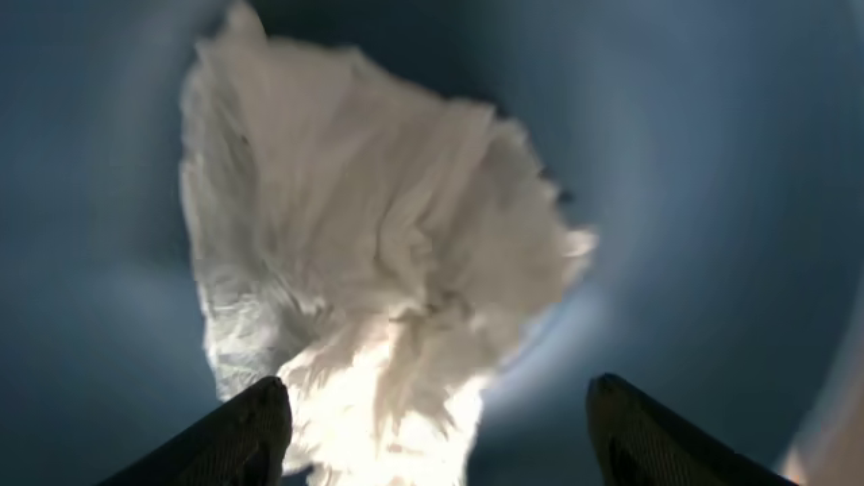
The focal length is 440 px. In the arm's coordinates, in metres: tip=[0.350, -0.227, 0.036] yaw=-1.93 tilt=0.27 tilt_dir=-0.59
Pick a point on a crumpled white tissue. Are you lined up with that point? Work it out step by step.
Crumpled white tissue: pixel (378, 257)
Going straight down, the gripper lands at: (427, 367)
Error right in the image: about -0.012 m
Error up in the image: about 0.027 m
Image right, in the arm's axes = (cos(yaw), sin(yaw)) = (cos(-1.93), sin(-1.93)) = (-0.352, -0.936)
Image up, in the arm's axes = (-sin(yaw), cos(yaw)) = (0.936, -0.352)
Move = error right * image right + error up * image up = -0.012 * (-0.352, -0.936) + 0.027 * (0.936, -0.352) = (0.029, 0.002) m
Target = tip + move = (0.350, -0.227) + (0.029, 0.002) = (0.379, -0.225) m
Distance to move = sqrt(0.029^2 + 0.002^2) = 0.029 m
Lined up (within 0.02 m)? 0.029 >= 0.02, so no
